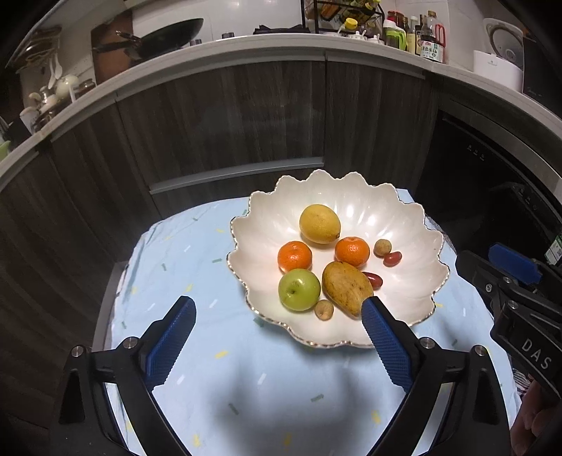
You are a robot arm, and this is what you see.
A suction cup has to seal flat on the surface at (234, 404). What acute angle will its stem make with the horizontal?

approx. 90°

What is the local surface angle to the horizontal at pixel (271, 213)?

approx. 51°

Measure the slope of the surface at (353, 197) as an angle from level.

approx. 50°

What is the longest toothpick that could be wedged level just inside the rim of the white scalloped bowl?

approx. 26.8cm

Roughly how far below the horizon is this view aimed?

approx. 43°

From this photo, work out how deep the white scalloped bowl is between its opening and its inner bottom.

approx. 6.1cm

